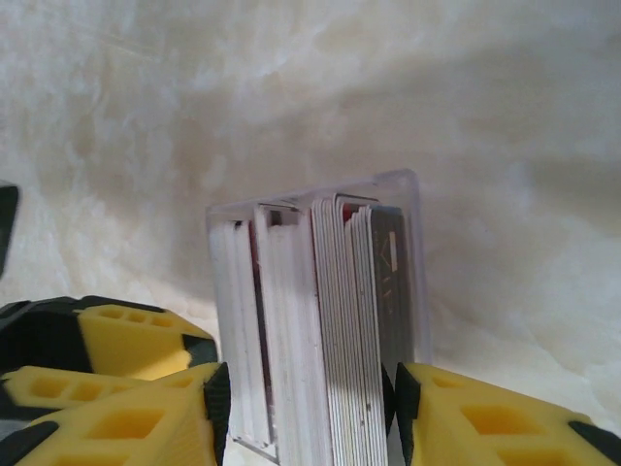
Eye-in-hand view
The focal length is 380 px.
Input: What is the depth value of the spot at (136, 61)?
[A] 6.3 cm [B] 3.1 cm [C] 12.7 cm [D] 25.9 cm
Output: D
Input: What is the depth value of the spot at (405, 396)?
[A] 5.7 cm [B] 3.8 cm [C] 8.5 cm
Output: C
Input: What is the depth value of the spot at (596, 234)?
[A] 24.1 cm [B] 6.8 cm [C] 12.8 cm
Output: C
